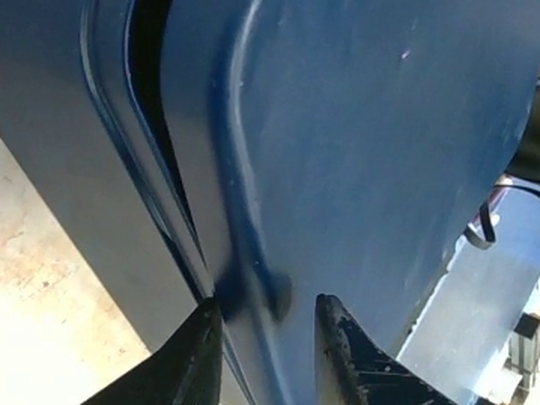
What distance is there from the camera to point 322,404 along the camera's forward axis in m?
0.120

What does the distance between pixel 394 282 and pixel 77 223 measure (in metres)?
0.095

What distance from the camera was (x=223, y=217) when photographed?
113mm

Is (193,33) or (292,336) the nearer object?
(193,33)

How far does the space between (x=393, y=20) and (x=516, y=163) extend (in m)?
0.319

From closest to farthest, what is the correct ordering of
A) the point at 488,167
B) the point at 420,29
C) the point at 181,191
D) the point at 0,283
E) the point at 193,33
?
the point at 193,33, the point at 181,191, the point at 420,29, the point at 0,283, the point at 488,167

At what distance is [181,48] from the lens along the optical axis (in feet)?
0.317

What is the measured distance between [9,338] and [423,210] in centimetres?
12.4

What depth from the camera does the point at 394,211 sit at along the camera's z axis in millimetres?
174

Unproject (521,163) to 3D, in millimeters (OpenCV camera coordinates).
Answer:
(161, -25, 418)

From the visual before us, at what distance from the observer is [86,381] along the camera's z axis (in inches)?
8.28

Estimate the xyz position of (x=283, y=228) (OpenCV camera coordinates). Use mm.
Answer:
(3, 5, 123)

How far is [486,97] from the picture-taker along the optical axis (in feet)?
0.678

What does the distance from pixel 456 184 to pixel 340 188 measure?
9.0 cm

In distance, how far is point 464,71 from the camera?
0.591ft

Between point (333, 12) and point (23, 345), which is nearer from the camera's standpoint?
point (333, 12)

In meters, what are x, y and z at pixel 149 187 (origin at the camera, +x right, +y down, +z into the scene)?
(-0.023, -0.003, 0.124)

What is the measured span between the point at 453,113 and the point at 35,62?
0.117 m

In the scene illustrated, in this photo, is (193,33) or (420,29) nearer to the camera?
(193,33)

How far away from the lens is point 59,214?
0.171 m

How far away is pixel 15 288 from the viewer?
17.4 cm

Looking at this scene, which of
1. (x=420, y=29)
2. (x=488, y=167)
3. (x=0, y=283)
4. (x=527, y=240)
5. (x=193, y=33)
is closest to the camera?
(x=193, y=33)

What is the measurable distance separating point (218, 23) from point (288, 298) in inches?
2.55
